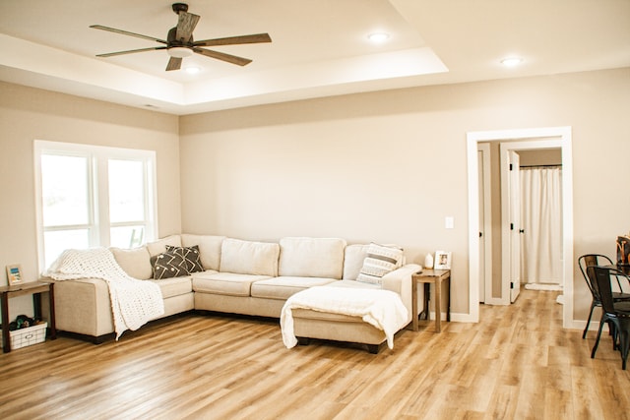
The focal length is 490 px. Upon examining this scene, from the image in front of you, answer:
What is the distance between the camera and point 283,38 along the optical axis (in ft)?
15.0

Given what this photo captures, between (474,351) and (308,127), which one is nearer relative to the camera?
(474,351)

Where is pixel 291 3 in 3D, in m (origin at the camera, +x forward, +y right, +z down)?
(3.70, -0.17, -1.56)

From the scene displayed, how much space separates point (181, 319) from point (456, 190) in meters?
3.49

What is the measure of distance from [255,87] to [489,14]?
311 centimetres

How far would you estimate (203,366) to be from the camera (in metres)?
4.07

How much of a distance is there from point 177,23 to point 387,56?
2.20m

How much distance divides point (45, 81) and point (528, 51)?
4581mm

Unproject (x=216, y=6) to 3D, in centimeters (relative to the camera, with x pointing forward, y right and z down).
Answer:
(379, -76, -157)

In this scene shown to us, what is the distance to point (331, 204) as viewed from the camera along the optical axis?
6.00 metres

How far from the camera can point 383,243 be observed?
5.69 metres

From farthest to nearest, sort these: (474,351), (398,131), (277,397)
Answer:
(398,131) > (474,351) > (277,397)

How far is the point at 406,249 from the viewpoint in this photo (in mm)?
5582

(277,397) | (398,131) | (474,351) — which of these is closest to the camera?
(277,397)

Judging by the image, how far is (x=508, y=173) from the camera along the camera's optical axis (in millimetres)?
6262

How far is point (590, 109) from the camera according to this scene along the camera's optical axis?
484 centimetres

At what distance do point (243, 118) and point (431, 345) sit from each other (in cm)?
379

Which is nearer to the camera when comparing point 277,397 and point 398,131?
point 277,397

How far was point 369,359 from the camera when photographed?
415cm

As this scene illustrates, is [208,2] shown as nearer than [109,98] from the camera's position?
Yes

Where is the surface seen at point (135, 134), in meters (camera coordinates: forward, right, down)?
(6.34, -2.32, -0.98)

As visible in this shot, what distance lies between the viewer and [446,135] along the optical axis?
5.37 meters

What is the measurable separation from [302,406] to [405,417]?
2.19 feet
